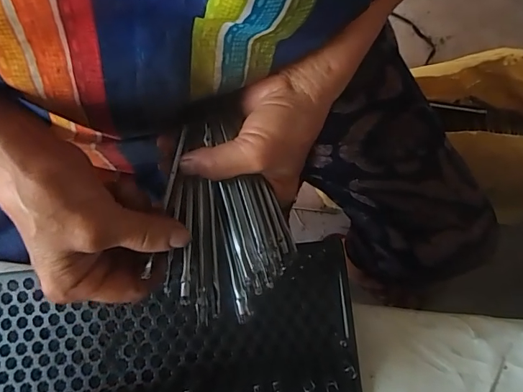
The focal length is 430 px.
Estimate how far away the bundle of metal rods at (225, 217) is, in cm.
28.1
